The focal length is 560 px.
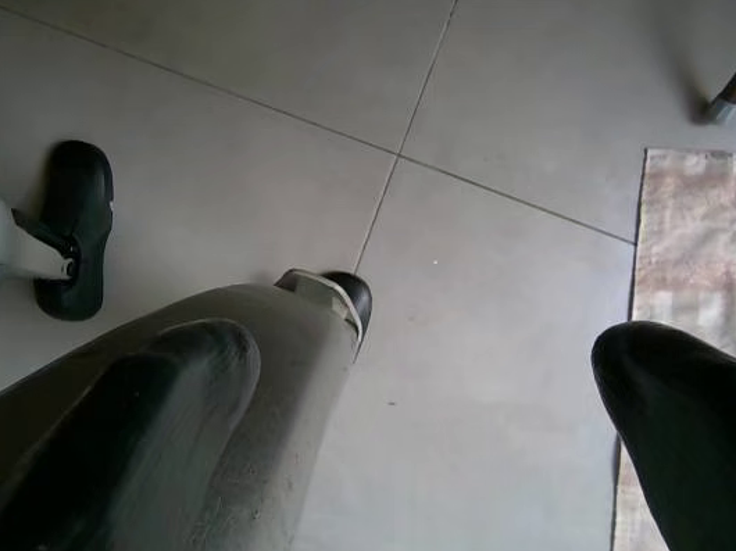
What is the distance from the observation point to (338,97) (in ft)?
2.011

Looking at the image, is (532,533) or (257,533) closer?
(257,533)

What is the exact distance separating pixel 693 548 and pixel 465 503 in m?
0.616

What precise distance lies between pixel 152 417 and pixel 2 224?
1.567ft

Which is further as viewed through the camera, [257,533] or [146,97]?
[146,97]

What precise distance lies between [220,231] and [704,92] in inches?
21.67

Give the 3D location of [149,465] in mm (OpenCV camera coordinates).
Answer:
(-25, 22, 66)

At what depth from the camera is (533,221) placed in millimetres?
617

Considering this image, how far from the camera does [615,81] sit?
0.603m

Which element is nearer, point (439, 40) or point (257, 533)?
point (257, 533)

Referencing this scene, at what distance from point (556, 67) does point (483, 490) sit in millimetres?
480

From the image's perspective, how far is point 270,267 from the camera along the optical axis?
2.057ft

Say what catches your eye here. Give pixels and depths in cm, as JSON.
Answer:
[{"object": "tiled floor", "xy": [496, 133], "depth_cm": 61.1}]

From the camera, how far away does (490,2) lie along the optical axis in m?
0.601

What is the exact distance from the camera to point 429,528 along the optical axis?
64.8 centimetres

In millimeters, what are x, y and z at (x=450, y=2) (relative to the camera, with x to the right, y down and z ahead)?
(89, -293, 602)

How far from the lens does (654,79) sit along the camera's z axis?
1.975ft

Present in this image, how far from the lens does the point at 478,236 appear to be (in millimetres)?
620
